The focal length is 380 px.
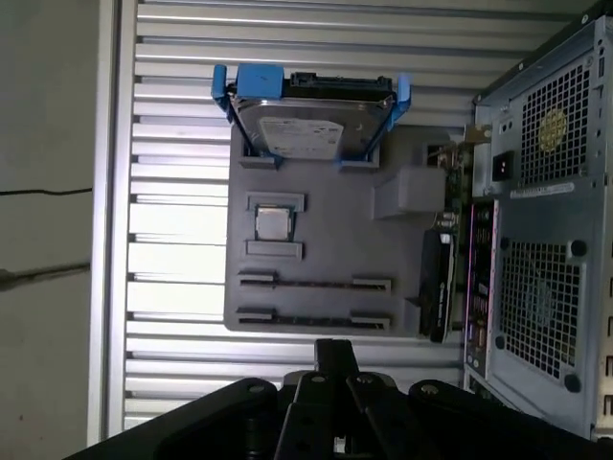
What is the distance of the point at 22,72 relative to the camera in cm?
117.2

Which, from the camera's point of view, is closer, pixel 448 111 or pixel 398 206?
pixel 398 206

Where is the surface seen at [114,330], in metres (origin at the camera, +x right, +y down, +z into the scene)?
(-0.193, 0.096, 0.376)

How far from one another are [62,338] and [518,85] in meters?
1.363

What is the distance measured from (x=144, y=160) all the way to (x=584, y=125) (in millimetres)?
368

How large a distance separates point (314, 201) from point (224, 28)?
19.6cm

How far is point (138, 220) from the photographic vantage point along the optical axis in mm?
376

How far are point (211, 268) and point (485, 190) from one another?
0.917 ft

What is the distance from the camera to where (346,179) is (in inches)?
14.55

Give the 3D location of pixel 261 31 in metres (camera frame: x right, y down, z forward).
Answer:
(-0.045, -0.203, 0.376)

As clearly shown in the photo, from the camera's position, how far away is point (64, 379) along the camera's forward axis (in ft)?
3.886

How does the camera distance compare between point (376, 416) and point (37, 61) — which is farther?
point (37, 61)

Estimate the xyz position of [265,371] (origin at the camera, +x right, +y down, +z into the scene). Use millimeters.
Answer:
(-42, 137, 379)

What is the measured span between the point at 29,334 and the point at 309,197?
49.06 inches

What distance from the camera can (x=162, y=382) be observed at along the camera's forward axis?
0.378 metres

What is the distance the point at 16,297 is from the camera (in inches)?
46.28

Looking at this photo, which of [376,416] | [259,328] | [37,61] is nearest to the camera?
[376,416]

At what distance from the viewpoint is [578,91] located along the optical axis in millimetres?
253

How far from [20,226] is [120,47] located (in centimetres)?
108.6

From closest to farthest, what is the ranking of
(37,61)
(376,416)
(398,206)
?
(376,416), (398,206), (37,61)

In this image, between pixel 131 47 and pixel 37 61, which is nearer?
pixel 131 47

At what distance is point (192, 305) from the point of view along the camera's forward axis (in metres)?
0.377

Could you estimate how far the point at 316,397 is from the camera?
9.9 cm
